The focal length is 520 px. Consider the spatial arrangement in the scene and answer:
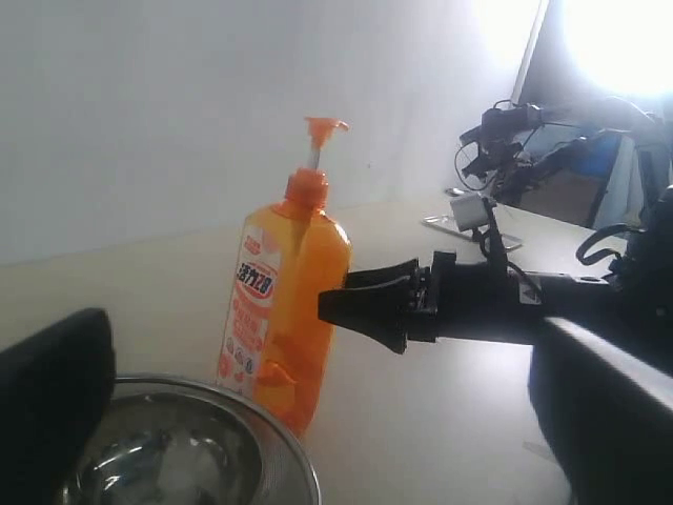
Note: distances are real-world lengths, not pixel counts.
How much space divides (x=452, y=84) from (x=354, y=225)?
0.67m

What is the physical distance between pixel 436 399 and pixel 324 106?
2.382ft

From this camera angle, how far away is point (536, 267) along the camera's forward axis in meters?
1.17

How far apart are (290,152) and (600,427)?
1.02 m

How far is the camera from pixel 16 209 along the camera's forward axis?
2.208 ft

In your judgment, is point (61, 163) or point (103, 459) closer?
point (103, 459)

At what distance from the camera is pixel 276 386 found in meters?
0.40

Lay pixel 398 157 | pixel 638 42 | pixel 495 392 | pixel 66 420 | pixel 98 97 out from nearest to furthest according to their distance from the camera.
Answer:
pixel 66 420
pixel 495 392
pixel 98 97
pixel 398 157
pixel 638 42

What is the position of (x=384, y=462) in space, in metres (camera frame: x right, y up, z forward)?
(0.044, -0.206, 0.460)

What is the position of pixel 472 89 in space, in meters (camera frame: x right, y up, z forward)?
(0.463, 0.466, 1.740)

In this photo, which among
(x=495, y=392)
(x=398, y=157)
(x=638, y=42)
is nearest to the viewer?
(x=495, y=392)

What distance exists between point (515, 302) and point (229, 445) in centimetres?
22.5

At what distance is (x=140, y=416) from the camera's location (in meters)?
0.35

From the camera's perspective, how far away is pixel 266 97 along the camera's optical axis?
3.185 feet

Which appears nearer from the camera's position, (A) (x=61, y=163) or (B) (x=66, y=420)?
(B) (x=66, y=420)

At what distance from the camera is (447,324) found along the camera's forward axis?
387mm

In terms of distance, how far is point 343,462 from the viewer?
45.1cm

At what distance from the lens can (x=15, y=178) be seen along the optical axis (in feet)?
2.16

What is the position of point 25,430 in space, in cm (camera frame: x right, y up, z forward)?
(-5.2, -3.4, 8.8)

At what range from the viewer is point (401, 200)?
1.58 metres

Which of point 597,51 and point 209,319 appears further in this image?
point 597,51

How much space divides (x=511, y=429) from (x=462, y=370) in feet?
0.36

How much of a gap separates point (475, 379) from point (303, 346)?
0.32 metres
